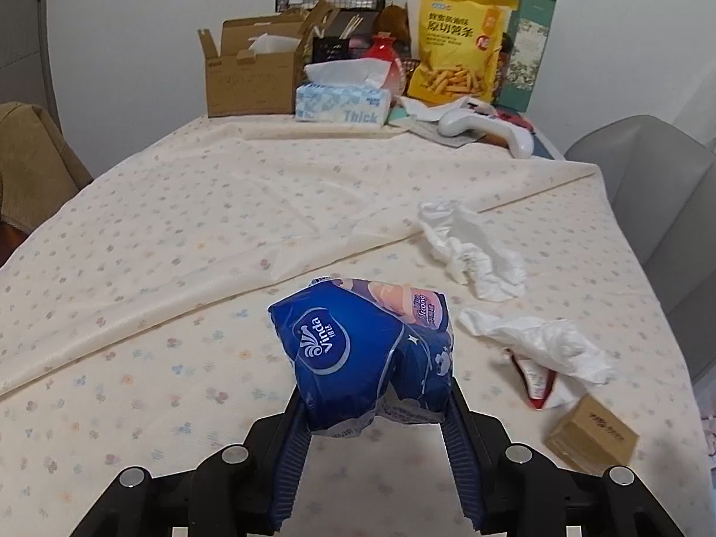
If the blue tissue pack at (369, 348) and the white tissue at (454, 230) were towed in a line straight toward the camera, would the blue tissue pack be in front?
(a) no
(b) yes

b

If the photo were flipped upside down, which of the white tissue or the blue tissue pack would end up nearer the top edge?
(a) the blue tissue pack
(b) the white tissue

a

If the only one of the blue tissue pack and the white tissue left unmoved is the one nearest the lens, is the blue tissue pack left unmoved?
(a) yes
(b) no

a

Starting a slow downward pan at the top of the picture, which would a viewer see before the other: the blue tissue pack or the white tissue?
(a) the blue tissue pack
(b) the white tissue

b

